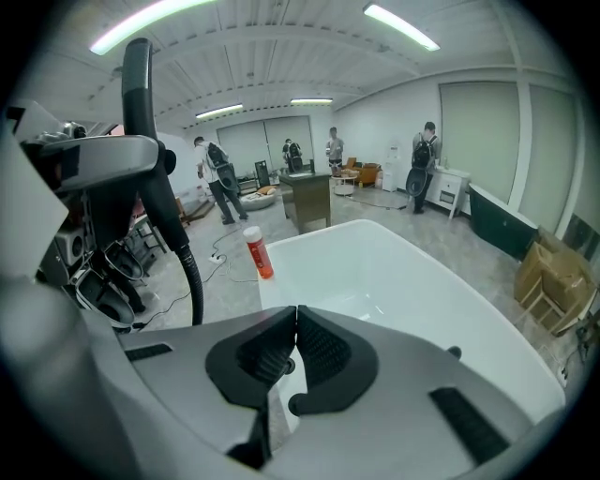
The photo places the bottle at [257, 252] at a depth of 0.49 m.
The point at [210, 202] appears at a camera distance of 4.35 m.
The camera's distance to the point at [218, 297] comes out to 1.19 m.
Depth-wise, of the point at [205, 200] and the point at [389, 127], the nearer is the point at [389, 127].
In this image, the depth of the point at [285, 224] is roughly 2.31 m.
